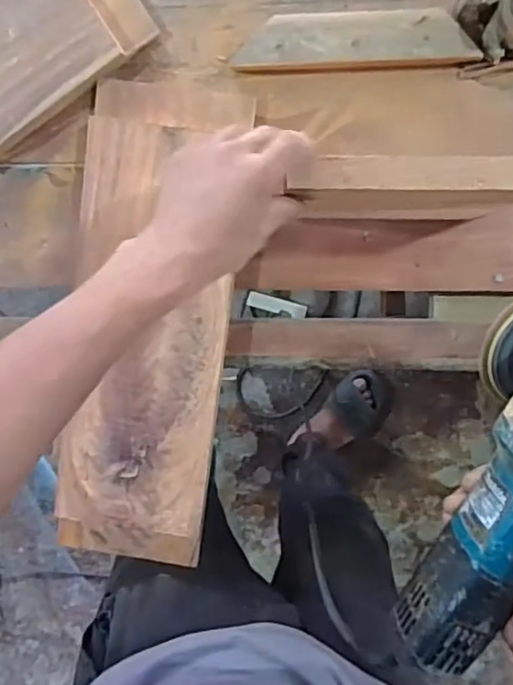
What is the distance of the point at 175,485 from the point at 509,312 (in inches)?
14.83

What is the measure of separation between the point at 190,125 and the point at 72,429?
0.33m

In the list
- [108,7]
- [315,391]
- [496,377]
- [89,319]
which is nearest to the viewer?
[89,319]

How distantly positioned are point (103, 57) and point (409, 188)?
0.34 metres

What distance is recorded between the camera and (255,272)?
0.61 metres

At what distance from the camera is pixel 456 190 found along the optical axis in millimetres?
433

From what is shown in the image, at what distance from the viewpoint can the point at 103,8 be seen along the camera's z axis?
22.47 inches

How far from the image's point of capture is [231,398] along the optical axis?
4.437ft

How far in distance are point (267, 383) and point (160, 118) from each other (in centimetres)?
83.6

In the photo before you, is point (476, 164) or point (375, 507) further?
point (375, 507)

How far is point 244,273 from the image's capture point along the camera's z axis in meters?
0.62

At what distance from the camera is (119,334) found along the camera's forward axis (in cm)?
37.5

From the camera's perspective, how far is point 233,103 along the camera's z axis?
0.58 m

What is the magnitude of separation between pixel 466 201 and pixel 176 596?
1.594 feet

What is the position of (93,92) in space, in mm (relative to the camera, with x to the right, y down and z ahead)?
(-160, -245, 592)

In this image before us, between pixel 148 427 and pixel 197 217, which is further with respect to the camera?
pixel 148 427

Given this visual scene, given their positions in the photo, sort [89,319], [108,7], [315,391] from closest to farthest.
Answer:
1. [89,319]
2. [108,7]
3. [315,391]

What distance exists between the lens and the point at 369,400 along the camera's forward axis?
51.15 inches

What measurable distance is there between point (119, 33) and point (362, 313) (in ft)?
2.81

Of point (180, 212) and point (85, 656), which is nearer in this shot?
point (180, 212)

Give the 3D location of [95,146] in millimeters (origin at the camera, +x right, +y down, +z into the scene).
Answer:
(-155, -188, 581)

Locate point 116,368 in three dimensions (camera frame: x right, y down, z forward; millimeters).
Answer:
(-140, 26, 609)

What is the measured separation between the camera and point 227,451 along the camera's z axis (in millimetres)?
1380
